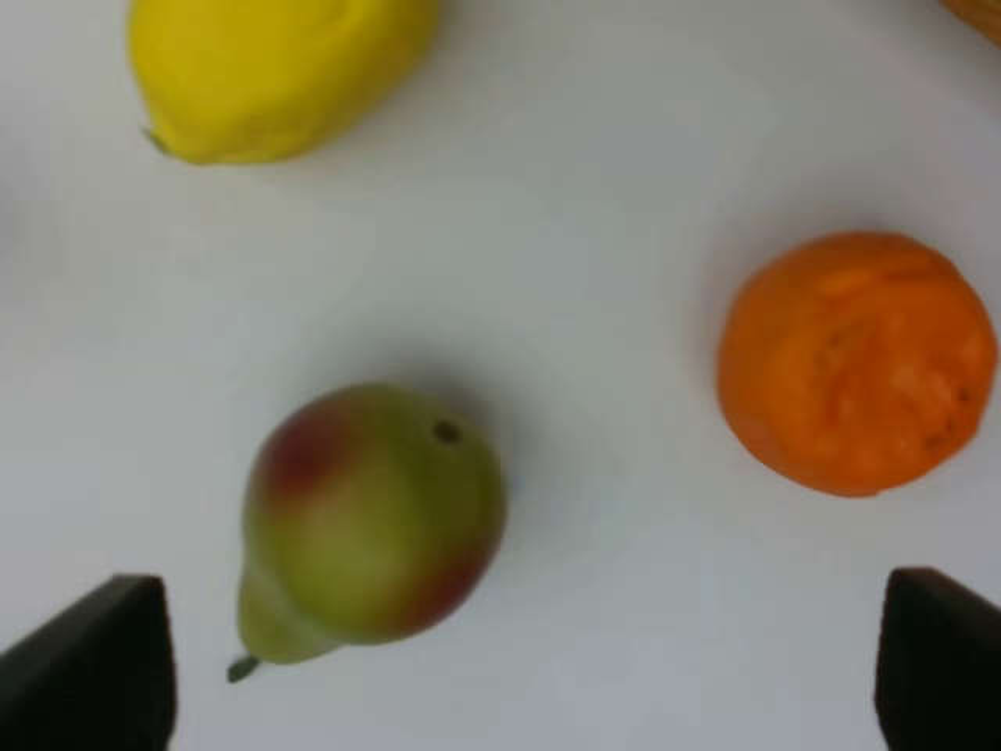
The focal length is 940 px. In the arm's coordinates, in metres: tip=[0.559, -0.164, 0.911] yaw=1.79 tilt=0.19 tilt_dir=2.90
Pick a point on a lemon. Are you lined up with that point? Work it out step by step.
Lemon: at (244, 79)
Spot straight below the gripper: (462, 355)
Error right in the picture ≈ -0.051 m
Error up in the picture ≈ 0.077 m
Picture right, in the arm's axes = (cos(yaw), sin(yaw)) = (cos(1.79), sin(1.79)) = (-0.217, 0.976)
Picture up, in the arm's axes = (-sin(yaw), cos(yaw)) = (-0.976, -0.217)
Move = error right × picture right + error up × picture up = -0.051 × (-0.217, 0.976) + 0.077 × (-0.976, -0.217) = (-0.064, -0.066) m
New position = tip + move = (0.559, -0.164) + (-0.064, -0.066) = (0.495, -0.230) m
Distance to move = √((-0.064)² + (-0.066)²) = 0.092 m
Lined up (within 0.02 m)? 0.092 ≥ 0.02, so no
